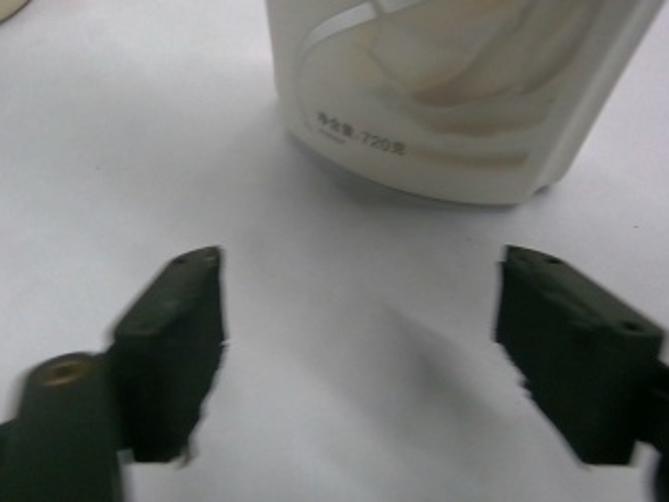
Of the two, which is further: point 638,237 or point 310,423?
point 638,237

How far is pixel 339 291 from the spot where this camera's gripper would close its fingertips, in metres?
0.03

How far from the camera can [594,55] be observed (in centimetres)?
9.3

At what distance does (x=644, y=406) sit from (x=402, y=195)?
0.10 meters

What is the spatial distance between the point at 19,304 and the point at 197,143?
7.9 centimetres

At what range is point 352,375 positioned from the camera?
0.418ft

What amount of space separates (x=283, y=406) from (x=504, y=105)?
0.313 feet

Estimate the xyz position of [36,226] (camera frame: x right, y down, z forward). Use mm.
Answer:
(-102, -8, 151)

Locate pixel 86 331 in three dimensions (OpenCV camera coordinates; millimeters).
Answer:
(-75, 24, 135)

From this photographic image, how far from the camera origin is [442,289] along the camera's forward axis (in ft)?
0.45

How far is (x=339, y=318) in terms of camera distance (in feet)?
0.44

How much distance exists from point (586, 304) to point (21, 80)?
0.708 ft

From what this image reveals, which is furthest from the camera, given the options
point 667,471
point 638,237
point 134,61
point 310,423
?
point 134,61

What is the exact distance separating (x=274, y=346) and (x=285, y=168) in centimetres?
6.3

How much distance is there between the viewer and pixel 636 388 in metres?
0.07

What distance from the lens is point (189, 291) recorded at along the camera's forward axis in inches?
3.09

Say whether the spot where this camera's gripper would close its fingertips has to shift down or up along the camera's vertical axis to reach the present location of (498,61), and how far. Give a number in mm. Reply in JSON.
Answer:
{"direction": "up", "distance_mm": 47}

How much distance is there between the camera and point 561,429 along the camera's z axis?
3.07 inches

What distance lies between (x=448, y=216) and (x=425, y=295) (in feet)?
0.10

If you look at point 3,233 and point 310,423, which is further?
point 3,233

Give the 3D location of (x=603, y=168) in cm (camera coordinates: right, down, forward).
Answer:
(9.1, -2.8, 15.6)

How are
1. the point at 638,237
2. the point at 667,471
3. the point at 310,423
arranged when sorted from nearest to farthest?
the point at 667,471 → the point at 310,423 → the point at 638,237

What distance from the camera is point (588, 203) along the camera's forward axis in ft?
0.49

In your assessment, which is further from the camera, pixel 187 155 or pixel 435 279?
pixel 187 155

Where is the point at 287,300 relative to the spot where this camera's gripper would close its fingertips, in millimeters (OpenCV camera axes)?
(-20, 9, 25)

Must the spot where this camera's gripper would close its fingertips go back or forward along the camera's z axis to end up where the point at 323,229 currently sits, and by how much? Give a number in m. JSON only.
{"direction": "forward", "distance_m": 0.036}

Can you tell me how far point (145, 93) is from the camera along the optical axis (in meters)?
0.18
